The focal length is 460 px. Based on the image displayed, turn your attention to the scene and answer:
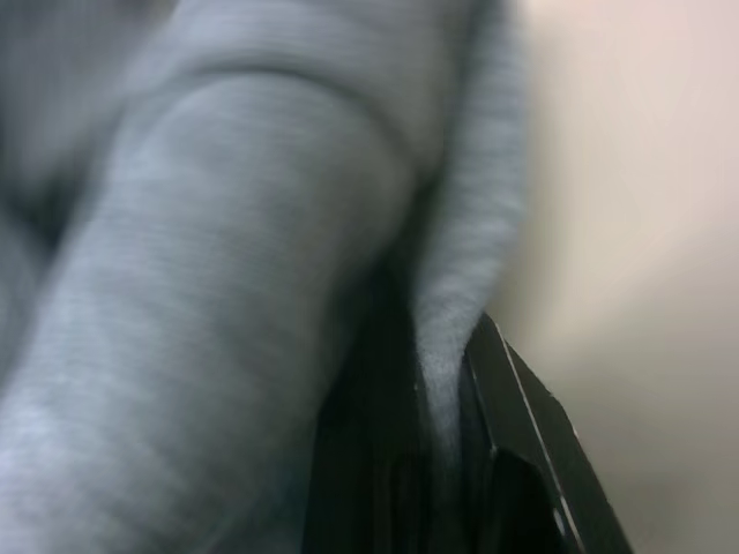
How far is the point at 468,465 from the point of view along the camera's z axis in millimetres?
62

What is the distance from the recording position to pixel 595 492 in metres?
0.055

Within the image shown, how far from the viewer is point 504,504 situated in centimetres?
5.8

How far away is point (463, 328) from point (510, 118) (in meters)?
0.035

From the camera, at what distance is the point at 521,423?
59 mm

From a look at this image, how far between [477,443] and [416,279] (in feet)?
0.083

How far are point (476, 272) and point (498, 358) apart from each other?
1.4 cm

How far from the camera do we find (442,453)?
0.213 ft

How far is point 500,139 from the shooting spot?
74mm

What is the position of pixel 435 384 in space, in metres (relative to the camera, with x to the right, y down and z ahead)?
(0.009, 0.015, 0.065)

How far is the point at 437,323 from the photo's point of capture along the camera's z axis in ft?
0.222

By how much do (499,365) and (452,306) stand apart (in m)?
0.011

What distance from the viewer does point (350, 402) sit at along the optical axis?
5.9cm

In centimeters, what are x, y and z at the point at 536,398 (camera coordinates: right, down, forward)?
(2.3, 1.7, 6.3)

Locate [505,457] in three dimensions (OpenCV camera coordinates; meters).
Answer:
(0.017, 0.023, 0.057)

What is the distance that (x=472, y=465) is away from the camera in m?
0.061

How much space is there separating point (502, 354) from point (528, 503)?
0.78 inches
